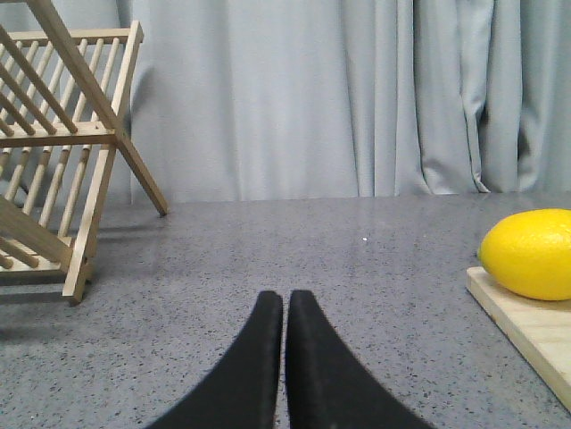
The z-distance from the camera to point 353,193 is 723 mm.
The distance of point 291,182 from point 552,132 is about 412 mm.
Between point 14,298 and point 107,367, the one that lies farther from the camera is point 14,298.
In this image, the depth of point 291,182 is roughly 726 mm.
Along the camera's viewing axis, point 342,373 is 72 mm out.
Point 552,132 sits 687 mm from the camera.
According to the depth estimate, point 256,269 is 453 mm from the camera.
